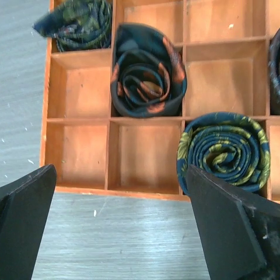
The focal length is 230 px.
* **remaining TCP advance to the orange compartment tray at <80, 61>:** 19.5 cm
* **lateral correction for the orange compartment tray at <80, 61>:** left
